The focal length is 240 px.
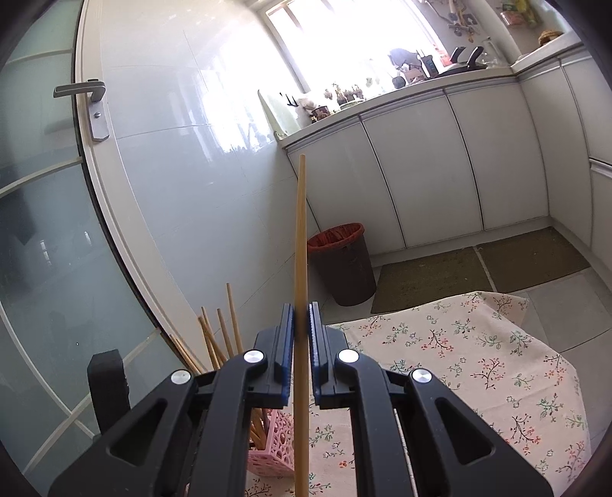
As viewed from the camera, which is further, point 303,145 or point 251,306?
point 303,145

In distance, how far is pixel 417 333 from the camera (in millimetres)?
351

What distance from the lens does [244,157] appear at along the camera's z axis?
2.741ft

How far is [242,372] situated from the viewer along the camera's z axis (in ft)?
0.227

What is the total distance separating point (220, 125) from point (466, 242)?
1.168 m

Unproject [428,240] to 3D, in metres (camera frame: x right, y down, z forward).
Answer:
(0.595, -0.062, 0.990)

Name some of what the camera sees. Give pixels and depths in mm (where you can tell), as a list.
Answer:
- holder (275,451): 187 mm
- glass door (46,249)
- single wooden chopstick (300,245): 136 mm
- red liner (336,237)

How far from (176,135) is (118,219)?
400 millimetres

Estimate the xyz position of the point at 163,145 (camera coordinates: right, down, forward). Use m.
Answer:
(-0.398, -0.312, 0.543)

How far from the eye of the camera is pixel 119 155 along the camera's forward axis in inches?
13.11

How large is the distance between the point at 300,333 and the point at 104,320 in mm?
387

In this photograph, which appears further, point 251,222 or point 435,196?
point 435,196

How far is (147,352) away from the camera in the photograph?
13.22 inches

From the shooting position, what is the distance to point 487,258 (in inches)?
31.10

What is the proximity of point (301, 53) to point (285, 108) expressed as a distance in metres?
0.721

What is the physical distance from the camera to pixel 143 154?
0.488 metres

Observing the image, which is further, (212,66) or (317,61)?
(317,61)

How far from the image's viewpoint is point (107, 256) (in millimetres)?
317
